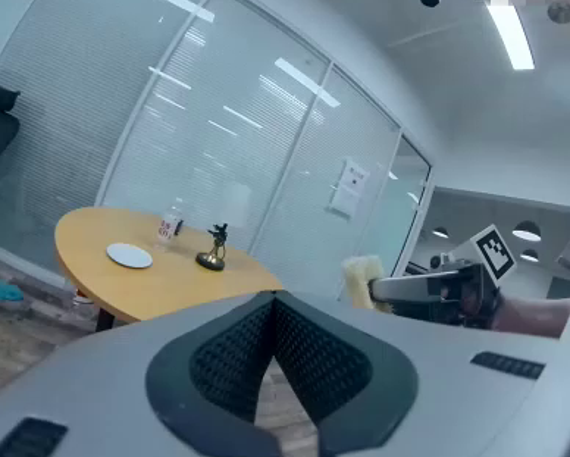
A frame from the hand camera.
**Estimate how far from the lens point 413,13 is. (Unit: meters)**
1.277

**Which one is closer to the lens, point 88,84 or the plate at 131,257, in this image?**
plate at 131,257

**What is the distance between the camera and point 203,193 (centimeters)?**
137.5

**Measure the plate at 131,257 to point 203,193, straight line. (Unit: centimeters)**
79.3

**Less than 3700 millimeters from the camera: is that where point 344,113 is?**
Yep

